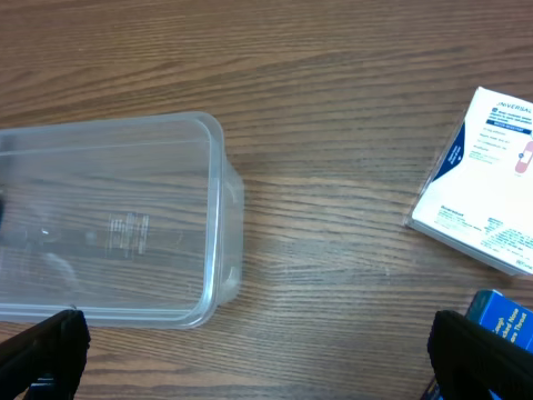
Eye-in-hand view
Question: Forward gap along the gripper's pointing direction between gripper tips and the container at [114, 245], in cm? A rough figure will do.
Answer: That'd be 21 cm.

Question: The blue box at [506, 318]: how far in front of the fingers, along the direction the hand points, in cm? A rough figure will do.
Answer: 10 cm.

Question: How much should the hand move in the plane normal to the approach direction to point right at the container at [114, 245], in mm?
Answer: You'd move 130 mm left and 107 mm down.

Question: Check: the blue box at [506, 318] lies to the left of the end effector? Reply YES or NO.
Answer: NO.

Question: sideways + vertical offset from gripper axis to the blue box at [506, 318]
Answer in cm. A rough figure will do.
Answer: Move the gripper 16 cm right and 9 cm down.

